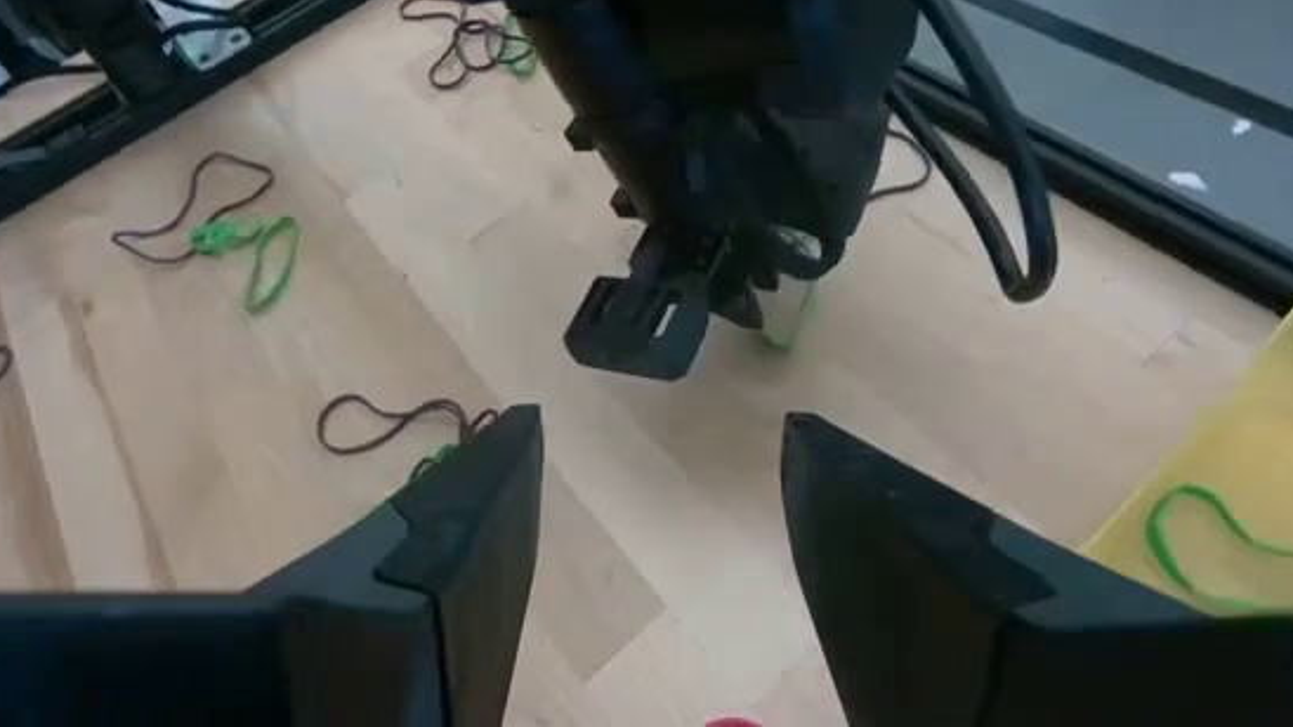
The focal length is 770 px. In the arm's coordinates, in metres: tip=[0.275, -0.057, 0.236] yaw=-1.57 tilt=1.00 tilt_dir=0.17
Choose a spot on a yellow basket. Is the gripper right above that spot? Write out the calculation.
Yellow basket: pixel (1265, 452)
Going straight down, the gripper lands at: (783, 700)
Error right in the picture ≈ 0.209 m
Error up in the picture ≈ 0.086 m
Picture right, in the arm's axes = (cos(yaw), sin(yaw)) = (cos(-1.57), sin(-1.57)) = (0.001, -1.000)
Picture up, in the arm's axes = (-sin(yaw), cos(yaw)) = (1.000, 0.001)
Move = error right × picture right + error up × picture up = 0.209 × (0.001, -1.000) + 0.086 × (1.000, 0.001) = (0.086, -0.209) m
New position = tip + move = (0.275, -0.057) + (0.086, -0.209) = (0.361, -0.266) m
Distance to move = √(0.086² + (-0.209)²) = 0.226 m
Lined up (within 0.02 m)? 0.226 ≥ 0.02, so no
